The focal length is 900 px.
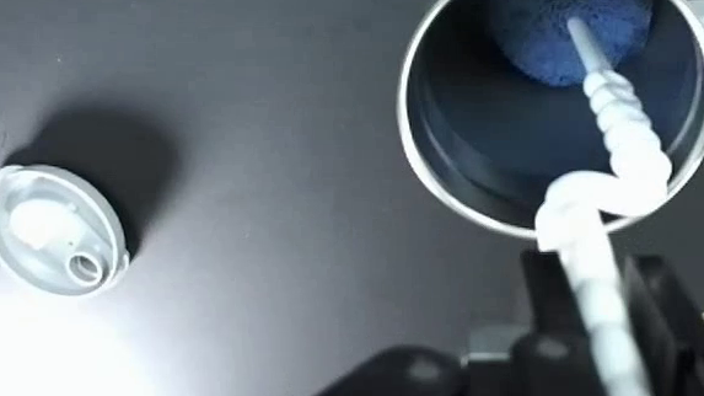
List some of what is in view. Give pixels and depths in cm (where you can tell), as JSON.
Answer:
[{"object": "whitish lid", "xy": [58, 233], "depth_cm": 56.3}, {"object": "white stick", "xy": [623, 128]}, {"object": "dark table", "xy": [235, 75], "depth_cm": 50.6}]

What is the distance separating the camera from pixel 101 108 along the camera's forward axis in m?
0.533

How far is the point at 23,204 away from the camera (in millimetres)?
560

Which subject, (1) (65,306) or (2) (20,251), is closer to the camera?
(2) (20,251)

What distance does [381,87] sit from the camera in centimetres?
49.4

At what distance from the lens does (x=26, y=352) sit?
644mm

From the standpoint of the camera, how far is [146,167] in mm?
548

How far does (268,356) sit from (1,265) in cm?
18.1

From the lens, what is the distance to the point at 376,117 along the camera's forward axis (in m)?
0.504

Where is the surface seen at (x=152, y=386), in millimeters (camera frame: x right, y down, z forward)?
(-137, 131, 641)

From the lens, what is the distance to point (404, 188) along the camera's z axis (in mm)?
523

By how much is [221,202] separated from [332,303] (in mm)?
95

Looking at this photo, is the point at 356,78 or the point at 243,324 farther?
the point at 243,324

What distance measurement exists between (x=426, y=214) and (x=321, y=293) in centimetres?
9.2

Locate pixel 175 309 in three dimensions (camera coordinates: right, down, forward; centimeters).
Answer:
(-11.4, 7.3, 60.0)

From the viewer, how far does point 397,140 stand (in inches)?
20.06

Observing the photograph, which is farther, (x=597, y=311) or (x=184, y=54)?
(x=184, y=54)
